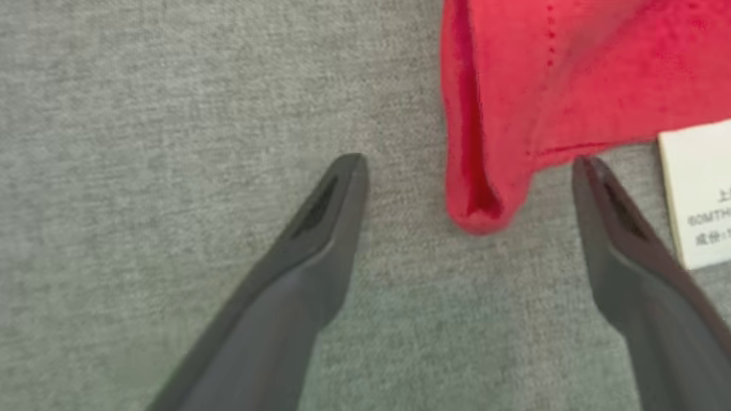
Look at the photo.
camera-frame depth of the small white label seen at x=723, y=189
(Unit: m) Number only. 0.104
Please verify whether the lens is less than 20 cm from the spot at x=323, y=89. yes
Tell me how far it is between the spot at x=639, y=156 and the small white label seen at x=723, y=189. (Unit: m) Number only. 0.020
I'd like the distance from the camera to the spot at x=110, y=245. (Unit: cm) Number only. 10.7
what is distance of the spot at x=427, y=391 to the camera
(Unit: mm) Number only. 108
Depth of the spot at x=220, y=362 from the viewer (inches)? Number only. 2.8
